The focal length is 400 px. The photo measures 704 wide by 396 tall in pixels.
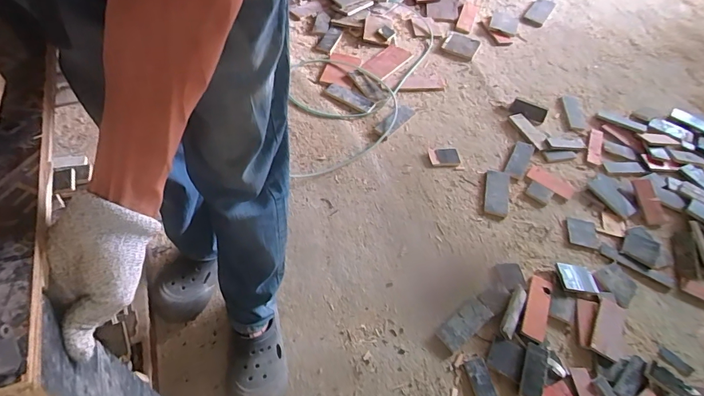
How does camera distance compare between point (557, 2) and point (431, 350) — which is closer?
point (431, 350)

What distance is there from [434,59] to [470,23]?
0.324 m

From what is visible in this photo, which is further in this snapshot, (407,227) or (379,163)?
(379,163)

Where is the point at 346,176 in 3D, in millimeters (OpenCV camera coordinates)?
(-17, -68, 1262)

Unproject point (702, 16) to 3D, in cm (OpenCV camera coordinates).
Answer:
(155.9, -80.6, 176.1)

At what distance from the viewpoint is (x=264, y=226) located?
0.664m

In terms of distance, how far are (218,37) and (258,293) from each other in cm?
58.1

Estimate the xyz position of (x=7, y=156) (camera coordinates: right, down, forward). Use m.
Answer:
(-0.316, -0.038, 0.364)

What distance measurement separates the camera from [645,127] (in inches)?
64.58

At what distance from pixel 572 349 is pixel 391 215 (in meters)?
0.574

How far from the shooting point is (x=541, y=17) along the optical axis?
1.963 metres

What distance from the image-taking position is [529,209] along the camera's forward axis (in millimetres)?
1248

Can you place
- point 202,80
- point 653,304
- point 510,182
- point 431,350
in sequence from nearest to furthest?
1. point 202,80
2. point 431,350
3. point 653,304
4. point 510,182

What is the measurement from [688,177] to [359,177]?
1234 millimetres

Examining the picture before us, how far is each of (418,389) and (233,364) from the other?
1.348 ft

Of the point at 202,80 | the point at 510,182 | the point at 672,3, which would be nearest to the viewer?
the point at 202,80

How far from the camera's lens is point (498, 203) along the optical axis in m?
1.246

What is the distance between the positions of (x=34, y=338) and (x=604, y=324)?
1147 millimetres

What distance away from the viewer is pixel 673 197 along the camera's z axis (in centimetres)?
132.9

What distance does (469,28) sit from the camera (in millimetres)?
1855

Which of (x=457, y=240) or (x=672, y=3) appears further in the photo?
(x=672, y=3)

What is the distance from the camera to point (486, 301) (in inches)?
40.13

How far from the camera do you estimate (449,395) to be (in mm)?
888
